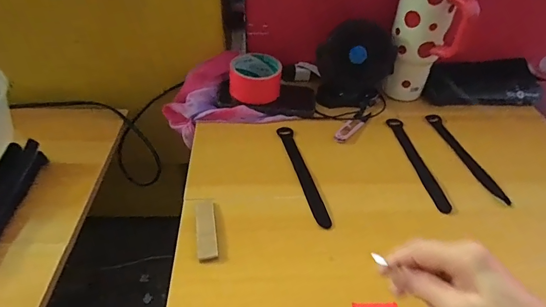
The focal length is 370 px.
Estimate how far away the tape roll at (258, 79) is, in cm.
64.6
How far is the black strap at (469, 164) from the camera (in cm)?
57.1
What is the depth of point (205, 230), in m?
0.451
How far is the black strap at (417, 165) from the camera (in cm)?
56.0
